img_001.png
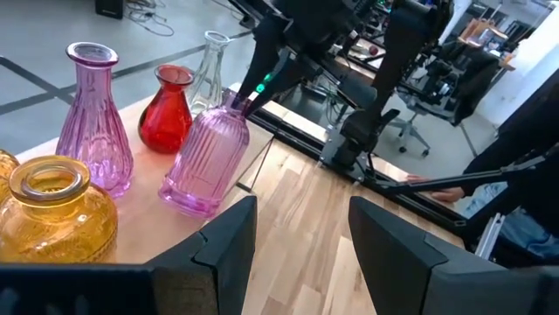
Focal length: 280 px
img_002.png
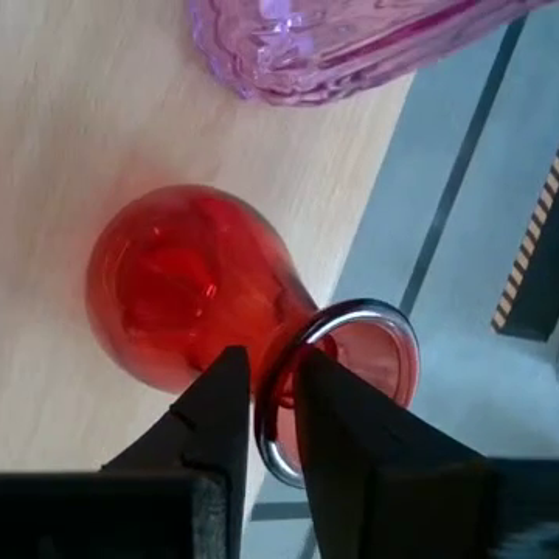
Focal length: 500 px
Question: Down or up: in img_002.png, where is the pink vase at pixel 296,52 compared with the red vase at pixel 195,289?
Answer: up

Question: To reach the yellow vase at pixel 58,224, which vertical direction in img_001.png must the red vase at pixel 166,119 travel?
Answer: down

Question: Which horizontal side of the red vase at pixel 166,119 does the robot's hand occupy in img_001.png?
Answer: right

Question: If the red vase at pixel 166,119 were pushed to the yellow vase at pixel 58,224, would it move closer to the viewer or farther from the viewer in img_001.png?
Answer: closer

